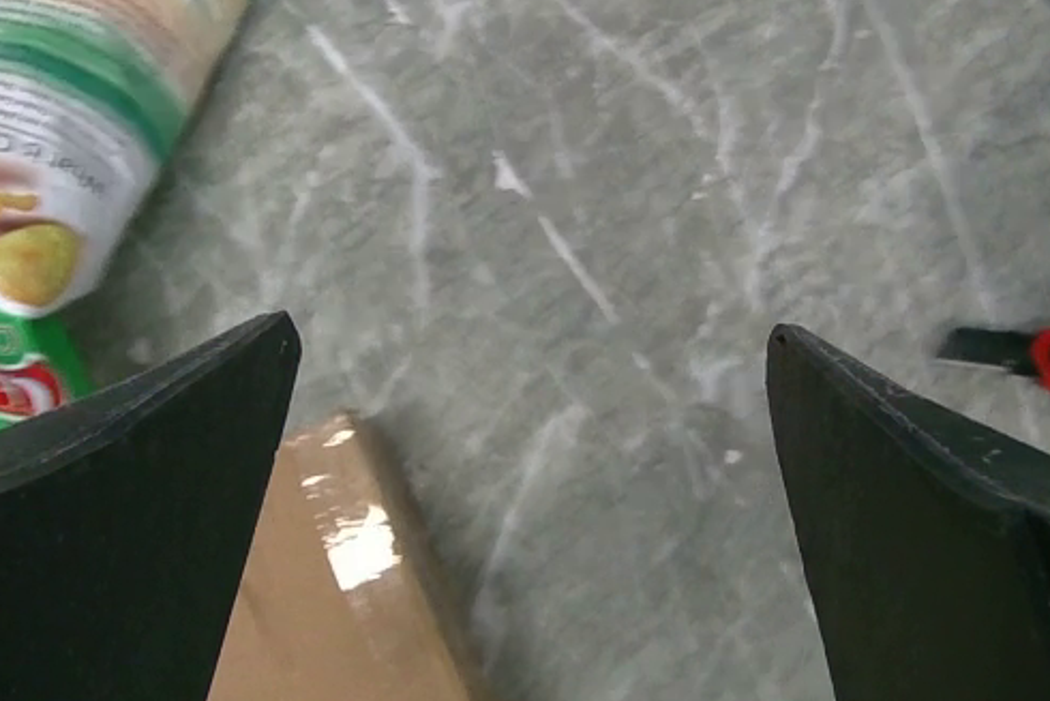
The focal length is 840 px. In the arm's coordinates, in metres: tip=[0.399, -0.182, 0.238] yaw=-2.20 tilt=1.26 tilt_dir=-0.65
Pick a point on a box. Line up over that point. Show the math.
Box: at (346, 654)
Where the gripper would land: (508, 473)
Error right in the image: about -0.053 m
Error up in the image: about -0.065 m
Image right, in the arm's axes = (cos(yaw), sin(yaw)) = (cos(-2.20), sin(-2.20)) = (-0.589, -0.808)
Image up, in the arm's axes = (-sin(yaw), cos(yaw)) = (0.808, -0.589)
Move = error right * image right + error up * image up = -0.053 * (-0.589, -0.808) + (-0.065) * (0.808, -0.589) = (-0.021, 0.081) m
Goal = tip + move = (0.399, -0.182) + (-0.021, 0.081) = (0.378, -0.101) m
Distance to move = sqrt((-0.021)^2 + 0.081^2) = 0.084 m
Lined up already (within 0.02 m)? 0.084 >= 0.02, so no
